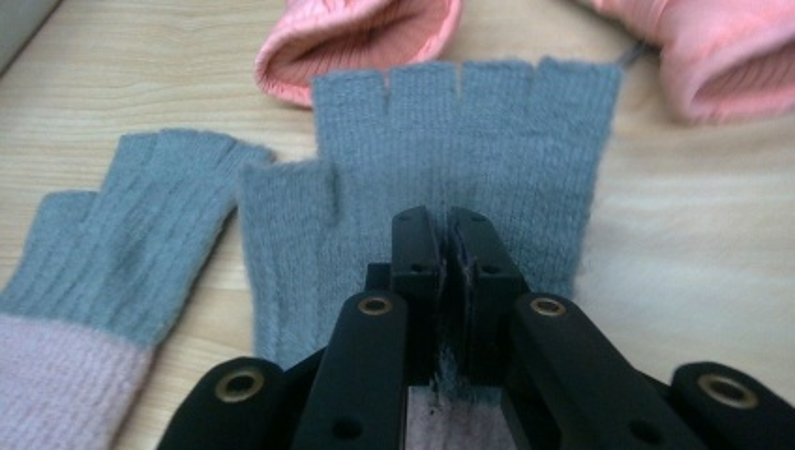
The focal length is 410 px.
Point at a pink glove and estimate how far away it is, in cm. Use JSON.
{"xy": [332, 34], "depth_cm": 17.8}
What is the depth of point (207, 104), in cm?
23.2
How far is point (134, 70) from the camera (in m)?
0.26
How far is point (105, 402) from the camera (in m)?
0.16
